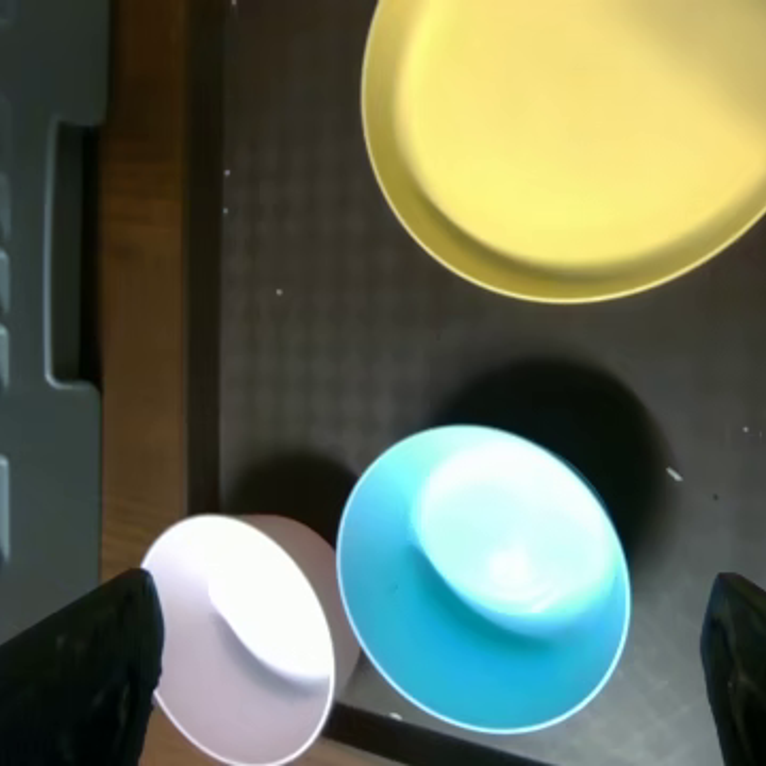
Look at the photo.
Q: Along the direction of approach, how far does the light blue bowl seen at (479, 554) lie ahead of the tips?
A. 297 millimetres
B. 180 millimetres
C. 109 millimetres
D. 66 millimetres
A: B.
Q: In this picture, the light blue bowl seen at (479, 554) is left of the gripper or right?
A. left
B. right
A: B.
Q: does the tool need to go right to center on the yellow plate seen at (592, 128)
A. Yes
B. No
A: A.
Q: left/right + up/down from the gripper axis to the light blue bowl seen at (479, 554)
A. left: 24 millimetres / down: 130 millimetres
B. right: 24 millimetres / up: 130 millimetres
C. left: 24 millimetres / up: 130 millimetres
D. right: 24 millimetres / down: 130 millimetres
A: D.
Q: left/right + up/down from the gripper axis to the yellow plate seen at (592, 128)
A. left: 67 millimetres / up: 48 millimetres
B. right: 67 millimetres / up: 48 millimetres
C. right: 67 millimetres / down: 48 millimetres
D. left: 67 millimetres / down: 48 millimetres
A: B.
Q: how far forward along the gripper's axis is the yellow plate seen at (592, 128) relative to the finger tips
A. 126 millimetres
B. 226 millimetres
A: B.
